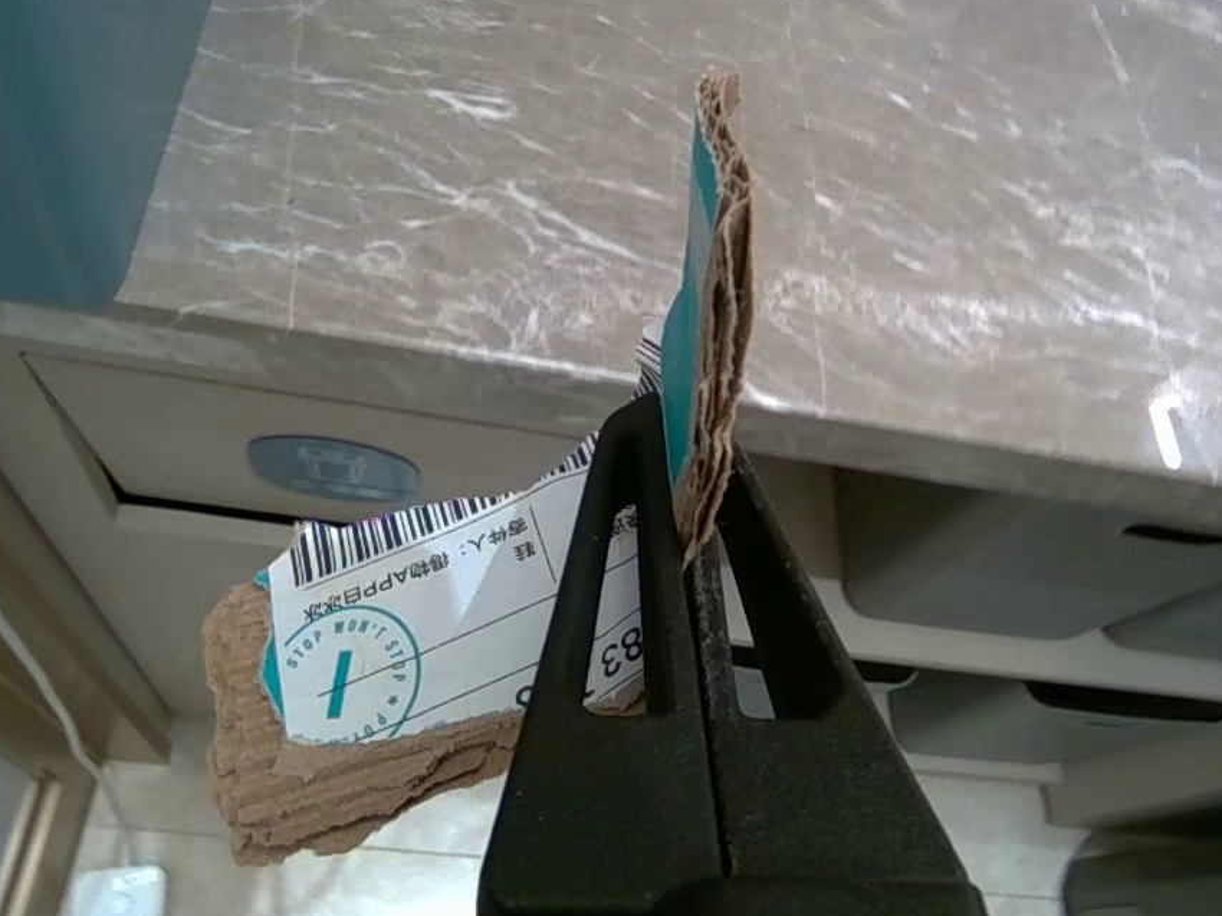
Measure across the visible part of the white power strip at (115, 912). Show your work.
Real span ≈ 9.6 cm
Opposite edges: (69, 912), (164, 912)
Span in the image = 164 - 69 = 95 px
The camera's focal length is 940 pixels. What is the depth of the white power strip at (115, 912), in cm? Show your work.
Distance from the camera = focal length × real span / span in the image = 940 × 9.6 / 95 = 95.0 cm
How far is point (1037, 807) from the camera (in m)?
1.267
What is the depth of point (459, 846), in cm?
110.3
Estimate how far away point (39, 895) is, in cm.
94.2
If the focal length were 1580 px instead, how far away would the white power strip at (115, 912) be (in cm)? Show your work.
Distance from the camera = focal length × real span / span in the image = 1580 × 9.6 / 95 = 159.7 cm
